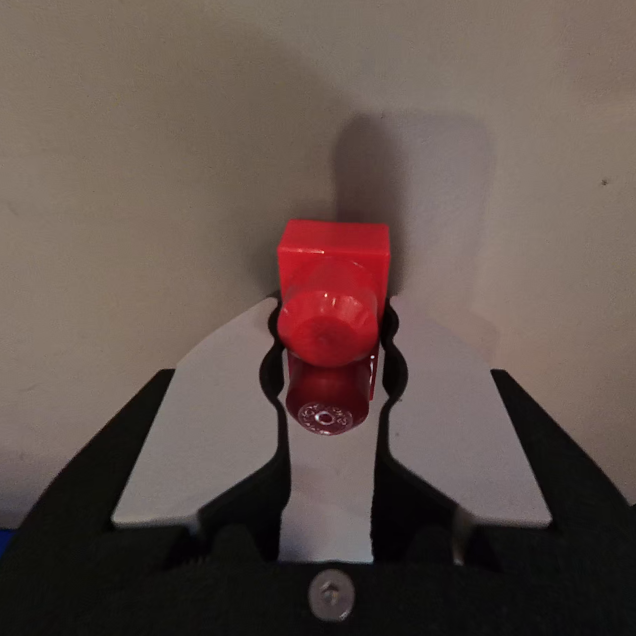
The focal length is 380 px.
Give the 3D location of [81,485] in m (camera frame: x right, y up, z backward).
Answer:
(-0.041, -0.029, -0.068)

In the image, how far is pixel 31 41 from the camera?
0.101 meters

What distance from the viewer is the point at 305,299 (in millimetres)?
94

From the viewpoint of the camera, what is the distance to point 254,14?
97 mm

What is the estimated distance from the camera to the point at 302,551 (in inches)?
10.67

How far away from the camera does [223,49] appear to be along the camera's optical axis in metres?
0.101

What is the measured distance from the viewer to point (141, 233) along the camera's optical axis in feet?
0.429

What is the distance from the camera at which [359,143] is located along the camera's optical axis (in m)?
0.113

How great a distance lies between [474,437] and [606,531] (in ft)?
0.079

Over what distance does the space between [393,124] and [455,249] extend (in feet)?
0.154

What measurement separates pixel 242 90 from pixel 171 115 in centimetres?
2.1

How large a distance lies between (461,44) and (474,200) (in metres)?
0.043

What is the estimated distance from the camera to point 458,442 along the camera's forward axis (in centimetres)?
7.2

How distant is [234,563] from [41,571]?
0.028 m

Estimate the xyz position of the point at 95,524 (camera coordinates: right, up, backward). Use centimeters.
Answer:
(-3.5, -3.3, -6.2)

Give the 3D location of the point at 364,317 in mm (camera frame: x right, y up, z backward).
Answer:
(12, 0, -94)

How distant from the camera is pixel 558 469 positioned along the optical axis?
2.60 inches
